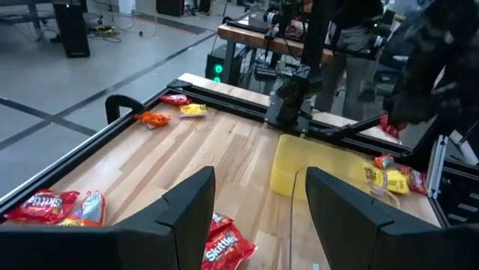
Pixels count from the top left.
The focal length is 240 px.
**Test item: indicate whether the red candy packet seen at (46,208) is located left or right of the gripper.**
Left.

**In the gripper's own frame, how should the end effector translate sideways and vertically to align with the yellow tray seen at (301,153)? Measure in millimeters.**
119 mm to the right, 155 mm down.

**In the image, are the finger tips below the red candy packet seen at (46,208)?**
No.

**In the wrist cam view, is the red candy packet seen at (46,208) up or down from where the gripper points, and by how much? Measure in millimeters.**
173 mm down.

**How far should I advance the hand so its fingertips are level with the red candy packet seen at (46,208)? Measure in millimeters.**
209 mm.

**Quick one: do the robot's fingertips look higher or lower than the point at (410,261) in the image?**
Higher.

